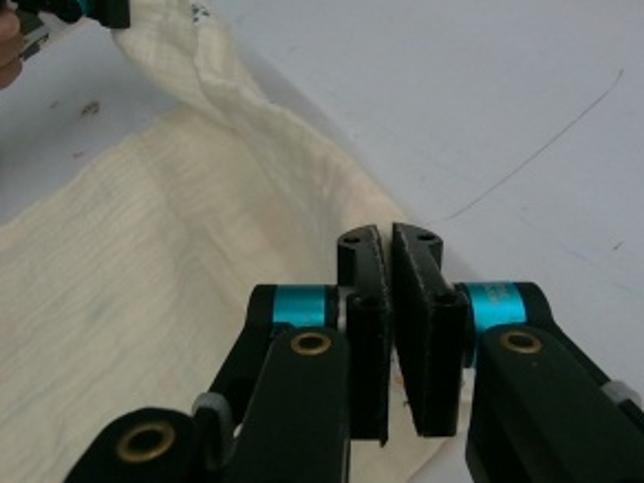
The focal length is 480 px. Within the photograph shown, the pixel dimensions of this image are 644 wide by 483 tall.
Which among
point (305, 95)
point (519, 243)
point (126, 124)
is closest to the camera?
point (519, 243)

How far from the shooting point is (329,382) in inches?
2.42

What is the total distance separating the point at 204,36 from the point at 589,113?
7.85 inches

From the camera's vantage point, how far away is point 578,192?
194 mm

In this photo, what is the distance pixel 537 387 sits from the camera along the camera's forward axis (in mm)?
59

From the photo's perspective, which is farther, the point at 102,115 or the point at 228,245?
the point at 102,115

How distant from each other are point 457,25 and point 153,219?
0.703 feet

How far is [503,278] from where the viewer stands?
0.18m

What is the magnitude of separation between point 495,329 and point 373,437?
0.092 ft

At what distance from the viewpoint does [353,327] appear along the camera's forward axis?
0.08m

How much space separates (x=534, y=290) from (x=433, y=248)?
2.4cm

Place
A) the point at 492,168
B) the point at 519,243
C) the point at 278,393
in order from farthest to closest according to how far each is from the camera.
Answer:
the point at 492,168 → the point at 519,243 → the point at 278,393

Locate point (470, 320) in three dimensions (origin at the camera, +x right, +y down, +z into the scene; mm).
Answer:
(25, 13, 80)

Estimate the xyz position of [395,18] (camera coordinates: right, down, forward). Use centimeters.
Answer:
(4.9, -14.6, 31.5)

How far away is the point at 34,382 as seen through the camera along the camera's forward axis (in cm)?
23.6

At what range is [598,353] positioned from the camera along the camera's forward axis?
0.16 meters

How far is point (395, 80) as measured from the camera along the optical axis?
10.91 inches

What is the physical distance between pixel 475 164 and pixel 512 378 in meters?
0.18

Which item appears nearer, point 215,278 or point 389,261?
point 389,261

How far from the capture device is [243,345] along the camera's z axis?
0.08 metres

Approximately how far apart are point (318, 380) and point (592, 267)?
0.15m

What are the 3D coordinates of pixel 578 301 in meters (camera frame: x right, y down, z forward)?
(0.092, 0.021, 0.169)

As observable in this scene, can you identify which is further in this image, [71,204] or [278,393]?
[71,204]
